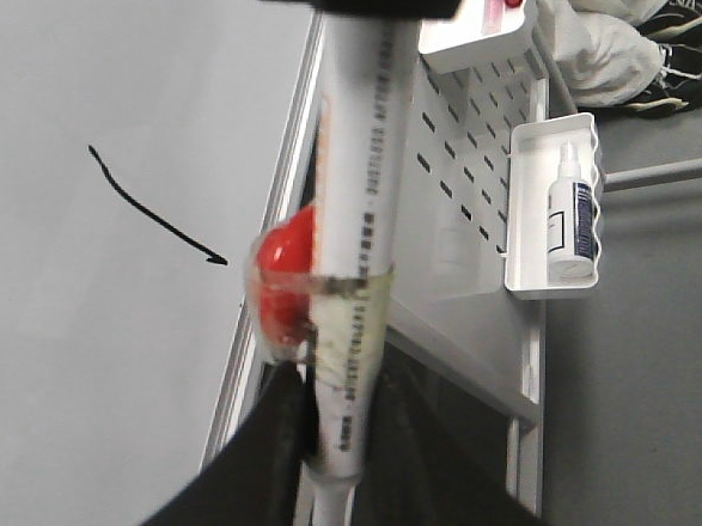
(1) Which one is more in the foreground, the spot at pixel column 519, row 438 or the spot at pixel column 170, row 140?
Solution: The spot at pixel column 170, row 140.
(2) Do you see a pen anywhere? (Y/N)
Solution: Y.
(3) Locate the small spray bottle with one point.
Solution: column 569, row 209
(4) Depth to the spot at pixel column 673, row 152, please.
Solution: ~107.4 cm.
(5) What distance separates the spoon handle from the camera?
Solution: Can't see any spoon handle.
